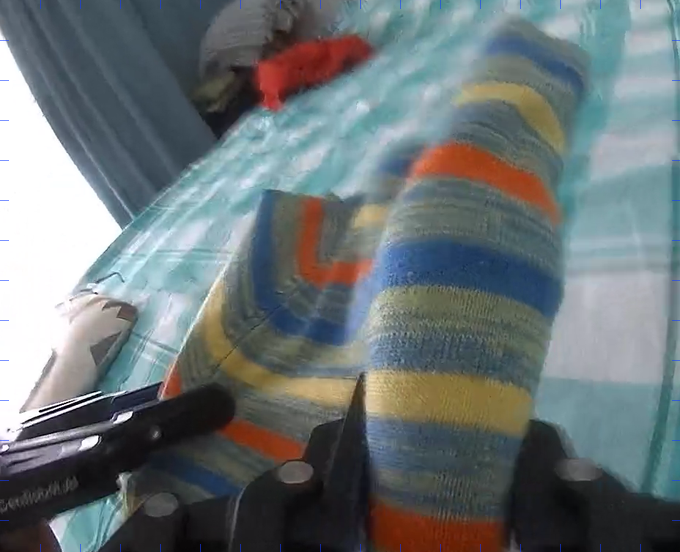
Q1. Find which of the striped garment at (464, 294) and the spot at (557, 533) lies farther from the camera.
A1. It would be the striped garment at (464, 294).

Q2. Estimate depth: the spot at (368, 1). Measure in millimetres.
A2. Somewhere near 1465 millimeters.

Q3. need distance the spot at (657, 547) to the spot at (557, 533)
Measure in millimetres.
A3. Around 20 millimeters, point to point.

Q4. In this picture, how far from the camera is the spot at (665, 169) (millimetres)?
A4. Approximately 256 millimeters.

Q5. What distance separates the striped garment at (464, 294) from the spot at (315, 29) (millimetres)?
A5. Approximately 2394 millimeters.

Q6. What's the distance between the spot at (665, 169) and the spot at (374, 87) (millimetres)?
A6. Roughly 728 millimeters in a straight line.

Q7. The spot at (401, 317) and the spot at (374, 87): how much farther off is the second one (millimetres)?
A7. It's 801 millimeters deeper.

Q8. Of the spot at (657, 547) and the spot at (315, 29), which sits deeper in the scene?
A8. It would be the spot at (315, 29).

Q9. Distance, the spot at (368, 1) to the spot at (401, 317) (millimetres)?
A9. They're about 1725 millimeters apart.

